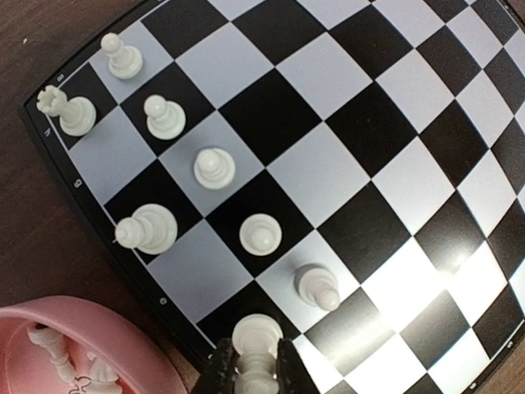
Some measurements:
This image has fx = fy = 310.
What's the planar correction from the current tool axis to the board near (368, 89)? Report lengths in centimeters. right by 4.9; up by 7.5
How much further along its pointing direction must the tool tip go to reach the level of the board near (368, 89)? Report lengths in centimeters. 7.2
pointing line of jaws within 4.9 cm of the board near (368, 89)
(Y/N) N
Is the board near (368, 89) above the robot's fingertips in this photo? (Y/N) Y
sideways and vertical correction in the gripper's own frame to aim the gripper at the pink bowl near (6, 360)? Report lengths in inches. left by 5.6; down by 2.0
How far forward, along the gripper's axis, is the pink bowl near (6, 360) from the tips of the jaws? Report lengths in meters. 0.006
